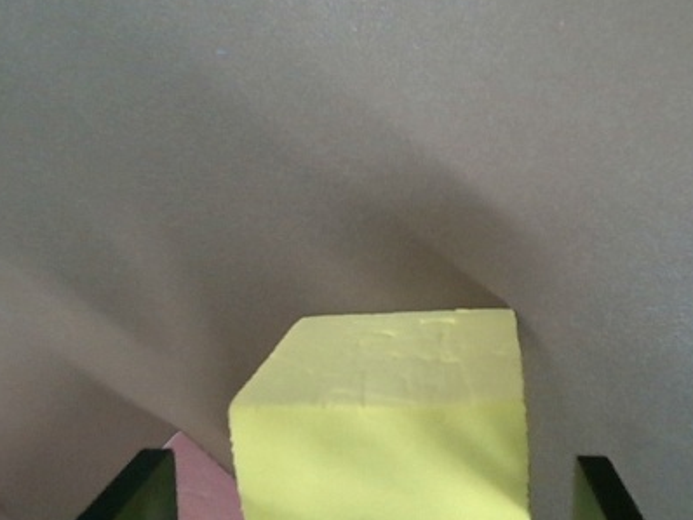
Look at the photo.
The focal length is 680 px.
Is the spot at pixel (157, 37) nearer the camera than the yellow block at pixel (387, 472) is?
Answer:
Nope
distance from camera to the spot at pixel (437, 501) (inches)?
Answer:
Its depth is about 5.6 inches.
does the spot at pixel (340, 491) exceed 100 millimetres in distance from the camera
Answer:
Yep
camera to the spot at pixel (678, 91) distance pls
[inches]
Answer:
The spot at pixel (678, 91) sits about 6.6 inches away.
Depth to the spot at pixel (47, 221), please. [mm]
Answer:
I'd say 210 millimetres.
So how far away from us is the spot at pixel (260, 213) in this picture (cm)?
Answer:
About 19.7 centimetres.
